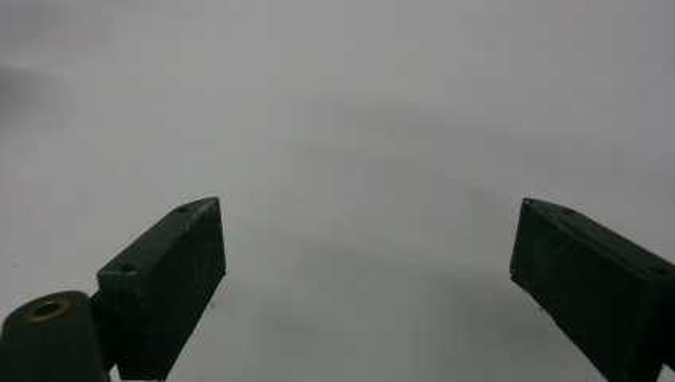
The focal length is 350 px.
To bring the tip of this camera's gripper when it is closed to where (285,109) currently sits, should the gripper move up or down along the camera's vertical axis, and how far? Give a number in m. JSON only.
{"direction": "up", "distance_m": 0.046}

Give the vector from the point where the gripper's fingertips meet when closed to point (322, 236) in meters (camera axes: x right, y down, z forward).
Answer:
(-0.014, 0.008, 0.013)

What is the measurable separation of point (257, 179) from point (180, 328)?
77mm

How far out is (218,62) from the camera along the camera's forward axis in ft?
0.59

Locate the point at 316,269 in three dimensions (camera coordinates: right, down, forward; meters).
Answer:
(-0.007, 0.027, 0.119)

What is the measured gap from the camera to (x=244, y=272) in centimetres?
11.9

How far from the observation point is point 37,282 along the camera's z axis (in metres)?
0.12

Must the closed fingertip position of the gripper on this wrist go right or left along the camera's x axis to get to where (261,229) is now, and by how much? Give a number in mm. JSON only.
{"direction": "left", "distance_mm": 36}

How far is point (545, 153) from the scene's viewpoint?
13.9 cm

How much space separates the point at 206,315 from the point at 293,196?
0.169 ft

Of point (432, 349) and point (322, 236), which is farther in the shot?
point (322, 236)

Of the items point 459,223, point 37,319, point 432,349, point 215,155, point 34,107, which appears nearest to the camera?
point 37,319

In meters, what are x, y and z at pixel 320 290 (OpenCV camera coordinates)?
(-0.005, 0.033, 0.115)

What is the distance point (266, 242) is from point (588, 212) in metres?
0.12

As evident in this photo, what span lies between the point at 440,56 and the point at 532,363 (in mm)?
139

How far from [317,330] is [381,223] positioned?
4.3 cm

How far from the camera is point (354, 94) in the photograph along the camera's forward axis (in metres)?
0.16

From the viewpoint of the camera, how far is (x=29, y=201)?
0.460ft

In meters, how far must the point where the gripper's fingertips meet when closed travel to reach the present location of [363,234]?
0.01

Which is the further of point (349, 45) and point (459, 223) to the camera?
point (349, 45)

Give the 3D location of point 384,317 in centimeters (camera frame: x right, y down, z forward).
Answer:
(1.5, 4.0, 10.9)

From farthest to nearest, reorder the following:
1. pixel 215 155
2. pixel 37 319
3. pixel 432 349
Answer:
pixel 215 155, pixel 432 349, pixel 37 319

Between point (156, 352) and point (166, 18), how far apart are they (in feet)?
0.67

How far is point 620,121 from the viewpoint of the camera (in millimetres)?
145

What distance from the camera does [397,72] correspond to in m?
0.17

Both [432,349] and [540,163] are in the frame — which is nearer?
[432,349]

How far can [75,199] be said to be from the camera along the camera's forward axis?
0.457ft
